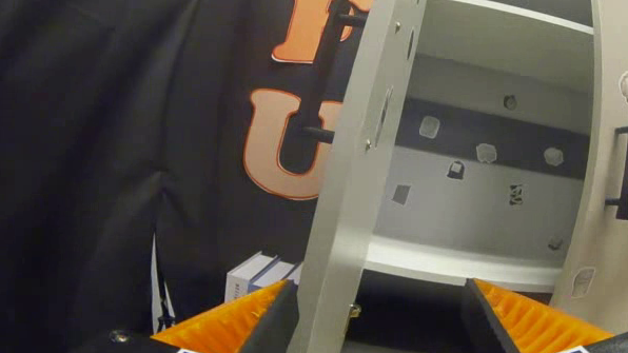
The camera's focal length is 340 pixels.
Give the depth of the surface at (141,122) relative to the camera. (in mm) Leave out the unit.
814
Range to the surface at (420,351)? (in mm) Leave out the unit.
537
Which one is closer up, the surface at (529,14) or the surface at (226,259)?
surface at (529,14)
does the surface at (530,173) exceed 330 millimeters in distance from the camera
Yes
what is distance of the surface at (238,288) to the camera
(in mm) Leave out the unit.
524
How far away from the viewer does the surface at (252,97) sit? (in mm) Leave out the unit.
956
